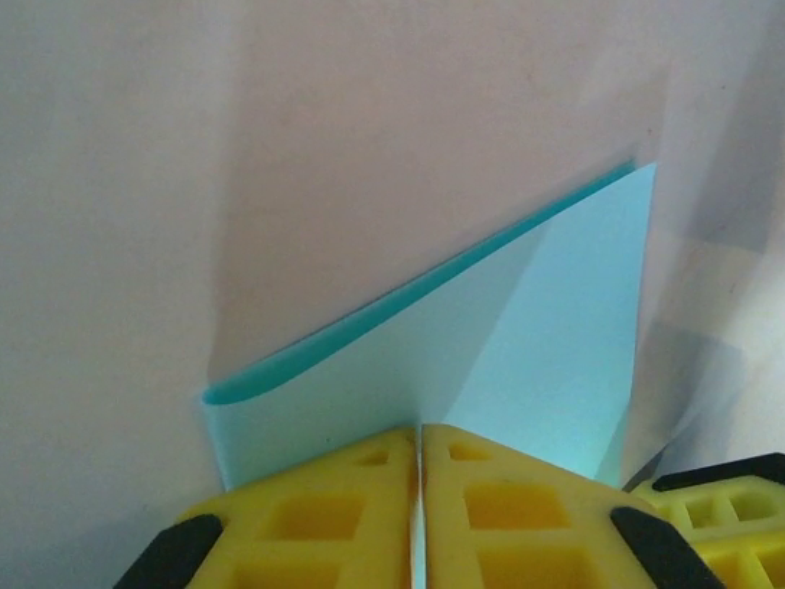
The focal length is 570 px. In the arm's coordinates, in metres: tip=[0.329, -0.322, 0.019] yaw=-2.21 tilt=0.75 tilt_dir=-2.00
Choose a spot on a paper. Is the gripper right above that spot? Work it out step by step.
Paper: at (508, 344)
Spot straight below the gripper: (411, 450)
Gap right in the image: about 0.024 m
Gap up in the image: about 0.011 m
Image right, in the arm's axes = (cos(yaw), sin(yaw)) = (cos(-2.21), sin(-2.21)) = (-0.597, -0.803)
Image up, in the arm's axes = (-sin(yaw), cos(yaw)) = (0.803, -0.597)
Move = gap right * image right + gap up * image up = 0.024 * (-0.597, -0.803) + 0.011 * (0.803, -0.597) = (-0.005, -0.026) m
New position = tip + move = (0.329, -0.322) + (-0.005, -0.026) = (0.324, -0.348) m
Length of the move = sqrt((-0.005)^2 + (-0.026)^2) = 0.026 m
Lined up (within 0.02 m)? 0.026 >= 0.02, so no
